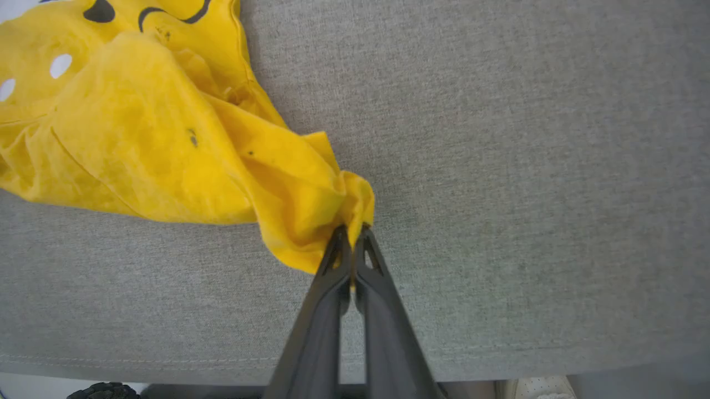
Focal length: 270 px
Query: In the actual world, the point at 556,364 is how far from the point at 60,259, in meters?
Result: 0.263 meters
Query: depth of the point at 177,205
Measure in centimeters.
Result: 11.0 centimeters
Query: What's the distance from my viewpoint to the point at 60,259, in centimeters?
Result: 14.8 centimeters
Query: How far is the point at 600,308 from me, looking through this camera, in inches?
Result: 4.5 inches
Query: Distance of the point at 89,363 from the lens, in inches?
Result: 6.1 inches
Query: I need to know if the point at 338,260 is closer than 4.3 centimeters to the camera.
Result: nope
